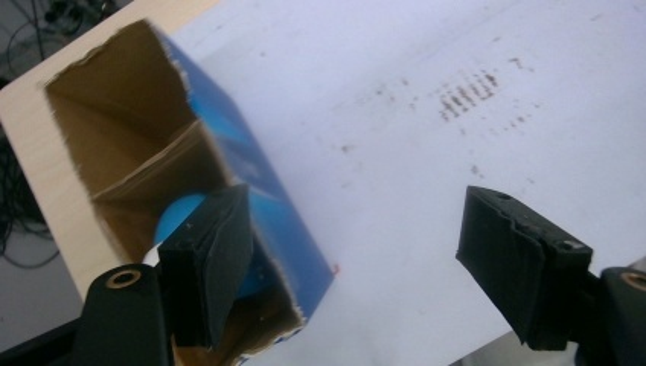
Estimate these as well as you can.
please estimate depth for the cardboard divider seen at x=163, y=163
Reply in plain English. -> The distance from the camera to the cardboard divider seen at x=163, y=163 is 242 mm.
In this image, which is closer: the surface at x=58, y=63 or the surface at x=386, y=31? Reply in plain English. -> Out of the surface at x=58, y=63 and the surface at x=386, y=31, closest to the camera is the surface at x=386, y=31.
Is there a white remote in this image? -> no
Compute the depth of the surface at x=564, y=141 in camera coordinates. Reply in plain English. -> Relative to the camera, the surface at x=564, y=141 sits at a depth of 352 mm.
